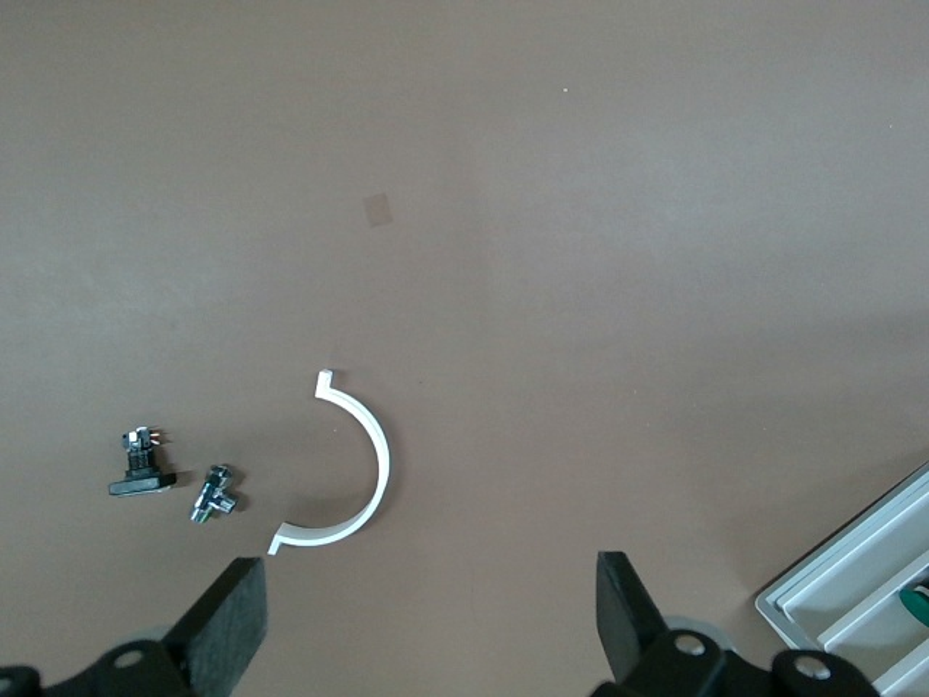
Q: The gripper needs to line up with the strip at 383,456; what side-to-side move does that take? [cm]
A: 7.5 centimetres to the left
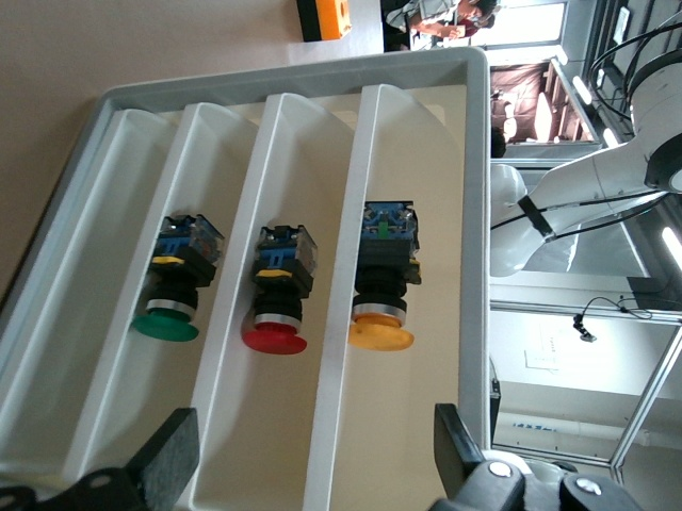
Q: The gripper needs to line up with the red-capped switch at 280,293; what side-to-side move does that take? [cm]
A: 2.8 centimetres to the left
